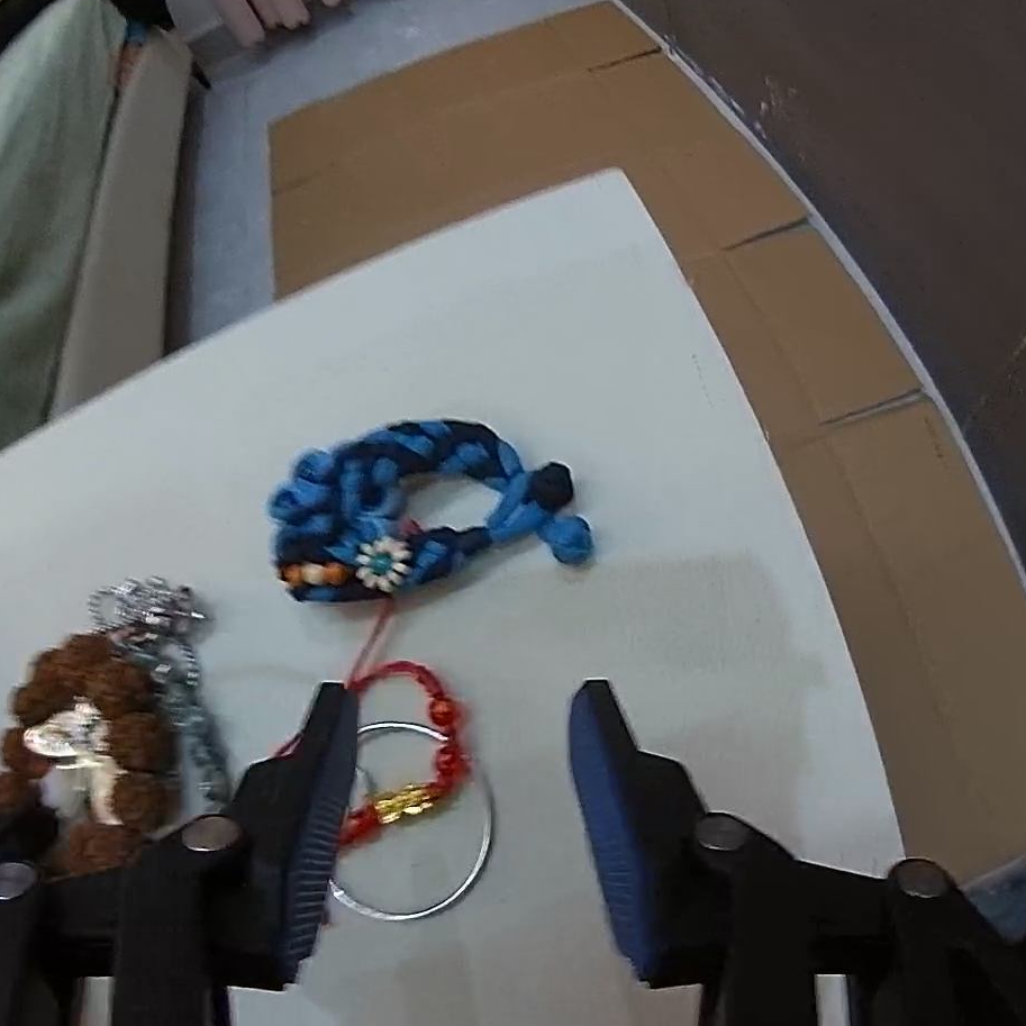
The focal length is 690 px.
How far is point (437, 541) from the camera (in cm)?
17.6
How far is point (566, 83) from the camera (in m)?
0.909
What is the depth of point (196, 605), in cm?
20.7
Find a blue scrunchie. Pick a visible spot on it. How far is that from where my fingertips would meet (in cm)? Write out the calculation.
Where the fingertips would meet: at (462, 719), depth ≈ 12.9 cm
Blue scrunchie: at (344, 542), depth ≈ 18.6 cm
Forward = object depth − fingertip depth = 18.6 − 12.9 = 5.7 cm
Right of the fingertips ≈ -3.1 cm
Down from the fingertips ≈ -3.3 cm
Straight-line distance = √(forward² + right² + down²) = √(5.7² + (-3.1)² + (-3.3)²) = 7.3 cm
